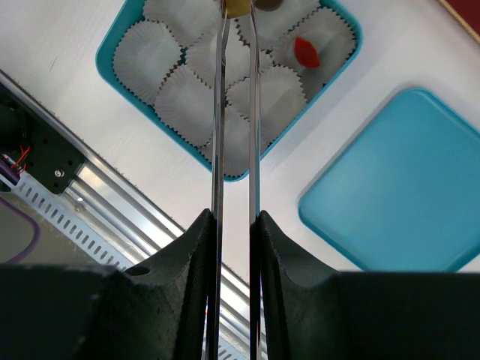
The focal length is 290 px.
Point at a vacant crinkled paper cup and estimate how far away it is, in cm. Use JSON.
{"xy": [147, 52], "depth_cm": 31.5}
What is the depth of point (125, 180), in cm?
36.8
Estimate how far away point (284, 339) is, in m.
0.064
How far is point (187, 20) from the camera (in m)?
0.300
